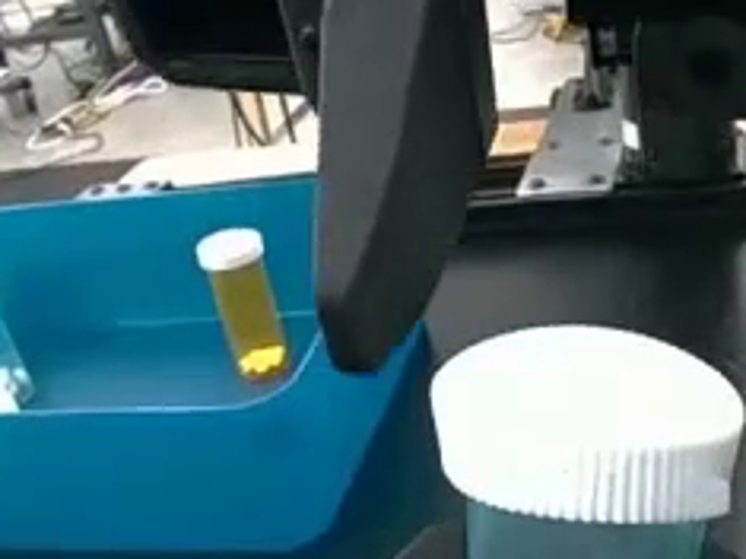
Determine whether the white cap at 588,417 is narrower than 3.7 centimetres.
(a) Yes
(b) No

(a) Yes

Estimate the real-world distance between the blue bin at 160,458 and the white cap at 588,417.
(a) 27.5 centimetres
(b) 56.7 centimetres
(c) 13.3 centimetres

(a) 27.5 centimetres

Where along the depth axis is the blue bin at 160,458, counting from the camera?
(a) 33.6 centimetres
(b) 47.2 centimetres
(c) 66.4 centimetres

(a) 33.6 centimetres

